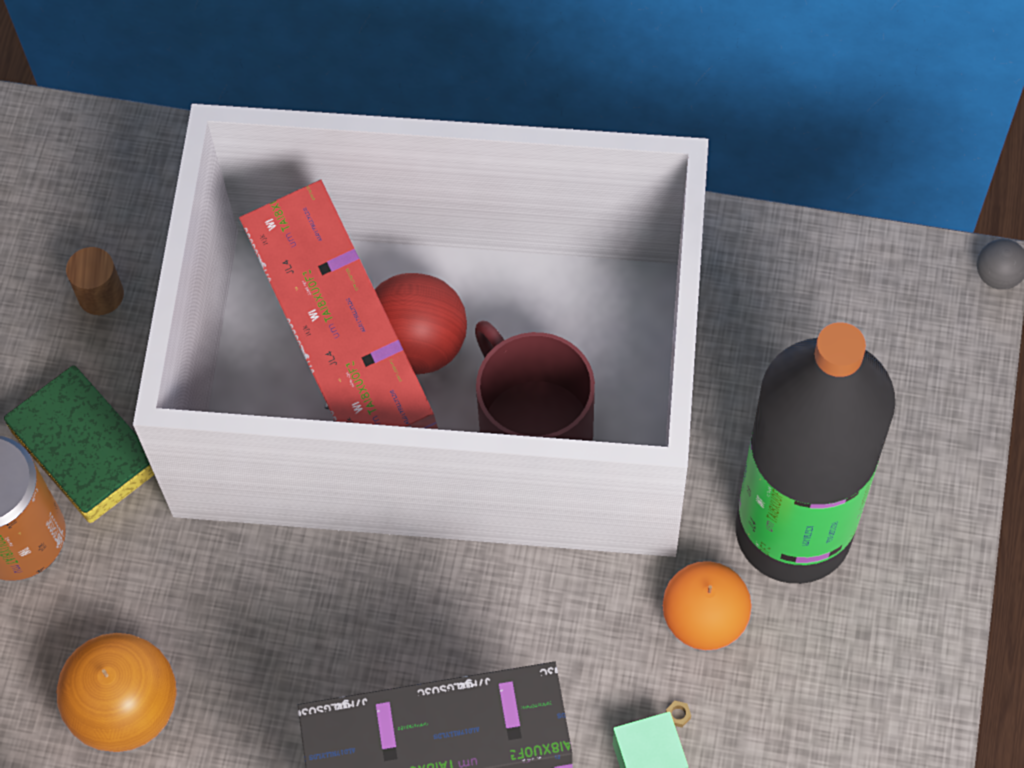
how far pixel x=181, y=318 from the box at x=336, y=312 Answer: 0.11 m
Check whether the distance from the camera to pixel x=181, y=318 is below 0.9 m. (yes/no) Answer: no
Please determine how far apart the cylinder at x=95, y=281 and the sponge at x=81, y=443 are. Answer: 0.13 m
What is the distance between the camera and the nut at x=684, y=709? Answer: 1.57 m
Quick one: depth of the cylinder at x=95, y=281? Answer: 1.69 m
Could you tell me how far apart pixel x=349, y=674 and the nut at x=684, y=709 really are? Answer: 0.25 m
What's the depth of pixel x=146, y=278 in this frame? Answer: 1.74 m
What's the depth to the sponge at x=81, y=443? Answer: 1.65 m
